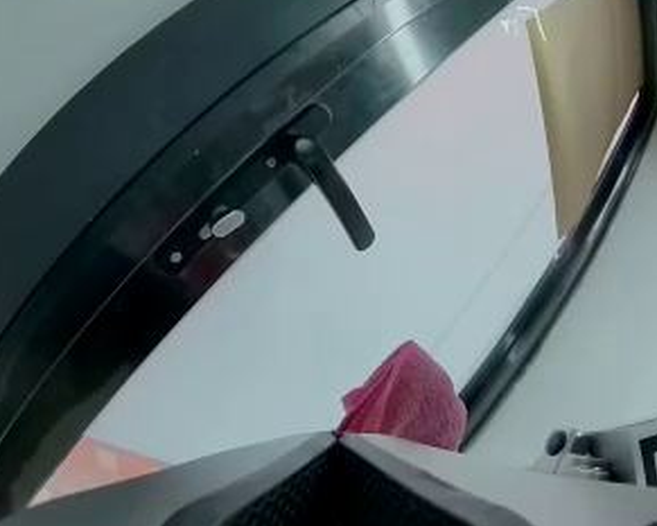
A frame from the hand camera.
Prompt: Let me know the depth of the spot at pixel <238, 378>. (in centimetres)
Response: 37.1

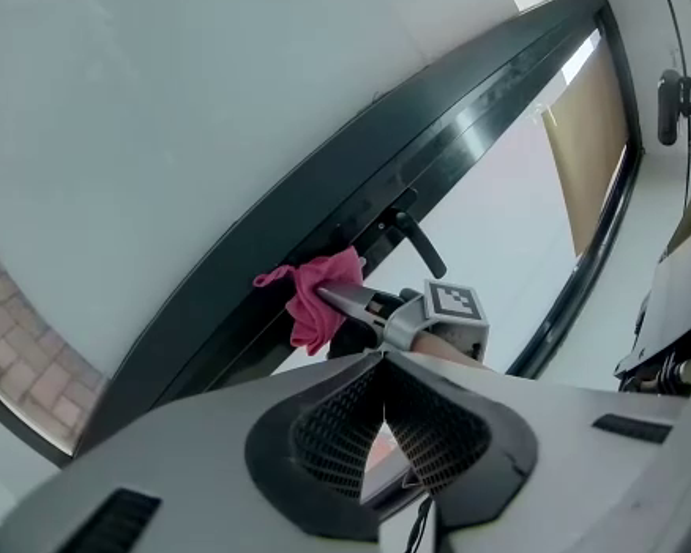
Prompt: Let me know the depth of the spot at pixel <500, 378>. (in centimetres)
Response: 7.3

